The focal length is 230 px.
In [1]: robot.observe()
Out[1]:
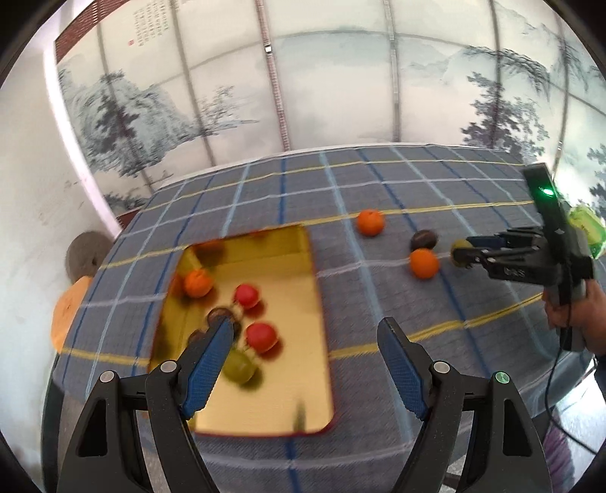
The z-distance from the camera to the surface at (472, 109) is 65.5 centimetres.
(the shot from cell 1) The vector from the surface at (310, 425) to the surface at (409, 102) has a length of 108.1 centimetres.
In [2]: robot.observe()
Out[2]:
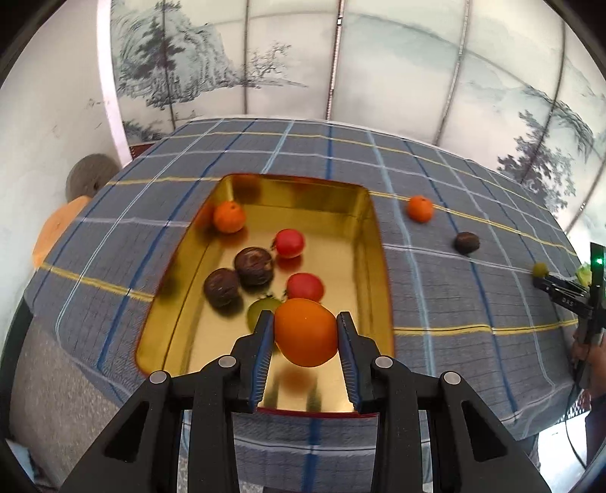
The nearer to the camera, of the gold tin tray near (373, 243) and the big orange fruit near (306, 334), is the big orange fruit.
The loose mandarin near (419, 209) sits 28.5 centimetres from the camera.
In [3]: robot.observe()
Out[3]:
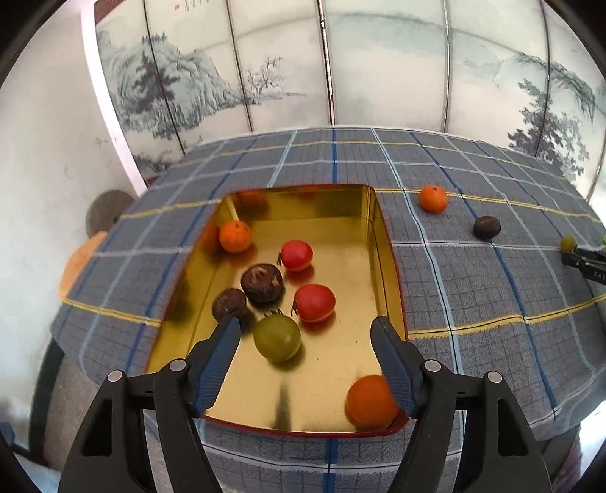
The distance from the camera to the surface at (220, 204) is 24.6 centimetres.
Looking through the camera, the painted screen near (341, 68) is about 66.7 centimetres away.
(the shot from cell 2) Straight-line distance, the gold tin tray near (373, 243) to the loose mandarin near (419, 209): 12.3 centimetres.
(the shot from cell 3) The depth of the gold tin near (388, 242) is 18.1 centimetres.
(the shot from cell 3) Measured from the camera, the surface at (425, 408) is 5.3 centimetres away.
